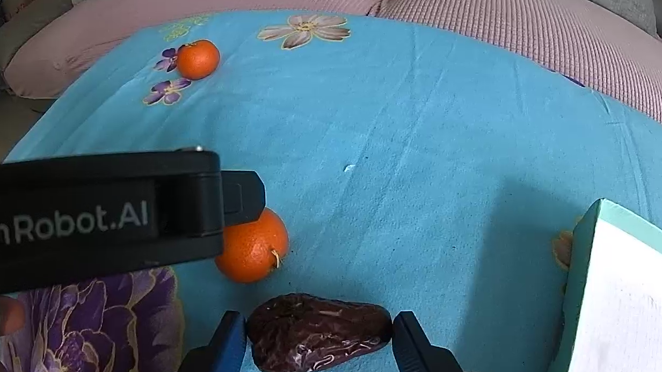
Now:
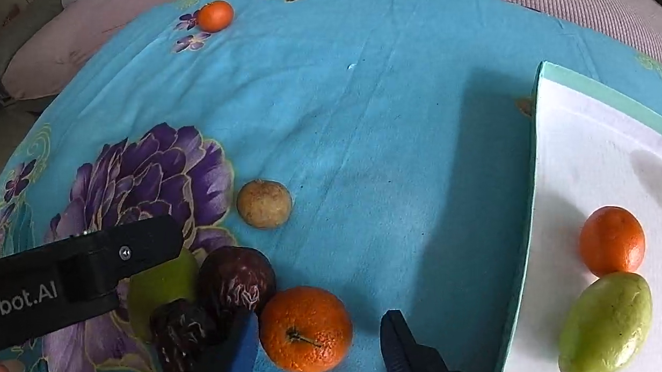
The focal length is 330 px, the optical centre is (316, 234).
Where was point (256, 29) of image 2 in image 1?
[241, 86]
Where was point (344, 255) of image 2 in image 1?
out of view
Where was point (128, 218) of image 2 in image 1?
[70, 347]
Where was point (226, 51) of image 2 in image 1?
[201, 114]
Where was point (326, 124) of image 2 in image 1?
[304, 267]
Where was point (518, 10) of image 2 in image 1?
[560, 84]
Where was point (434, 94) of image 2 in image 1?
[452, 228]
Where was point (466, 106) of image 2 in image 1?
[490, 251]
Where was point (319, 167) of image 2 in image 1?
hidden
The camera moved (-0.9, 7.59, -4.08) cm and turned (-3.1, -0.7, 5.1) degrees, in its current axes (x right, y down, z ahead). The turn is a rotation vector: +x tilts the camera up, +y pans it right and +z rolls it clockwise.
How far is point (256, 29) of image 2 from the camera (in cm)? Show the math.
In image 1: (241, 86)
Lens distortion: too large to triangulate
Depth ≈ 27.3 cm
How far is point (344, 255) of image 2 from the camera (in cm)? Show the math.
In image 1: out of view, so can't triangulate
Depth ≈ 15.4 cm
